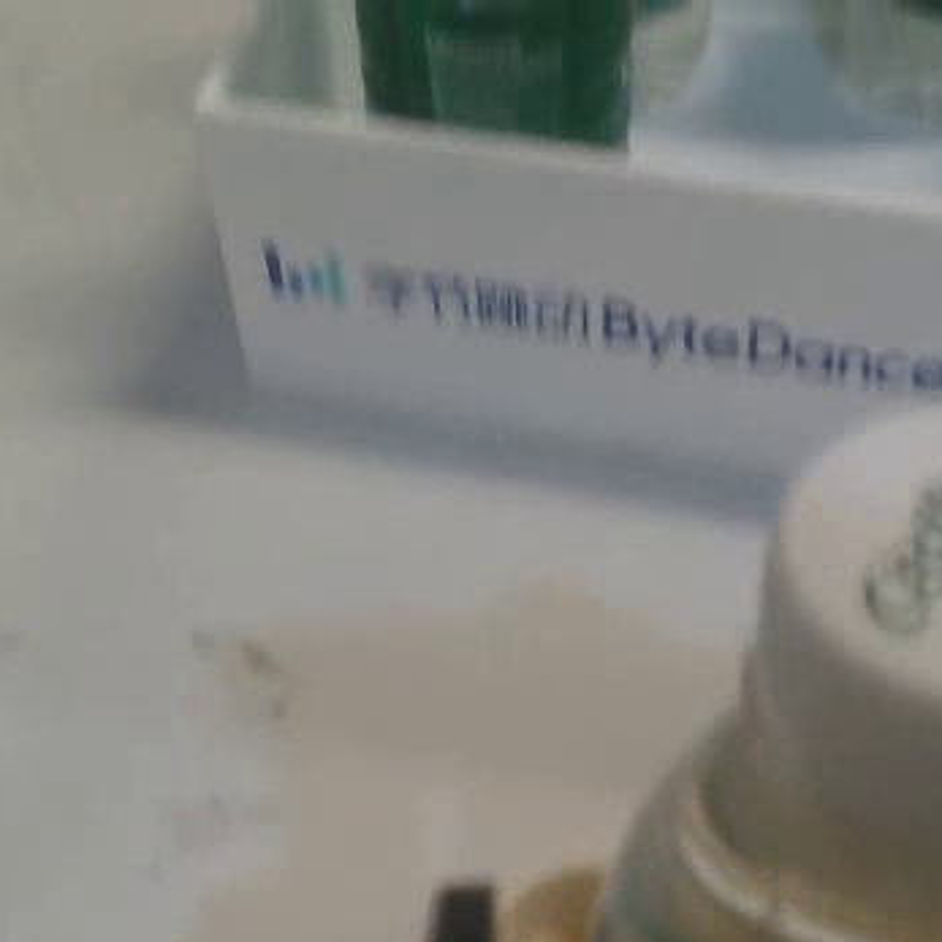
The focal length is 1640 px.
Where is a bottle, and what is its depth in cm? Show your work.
Position in the image: (492, 66)
Endpoints: (365, 73), (628, 73)
Span in pixels = 628 - 365 = 263 px
True span ~ 5.6 cm
Depth = focal length * true span / span in pixels = 1640 * 5.6 / 263 = 34.9 cm
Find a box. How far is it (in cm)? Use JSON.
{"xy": [671, 299], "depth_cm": 34.6}
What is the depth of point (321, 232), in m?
0.353
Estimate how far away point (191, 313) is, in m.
0.417
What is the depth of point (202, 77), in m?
0.477
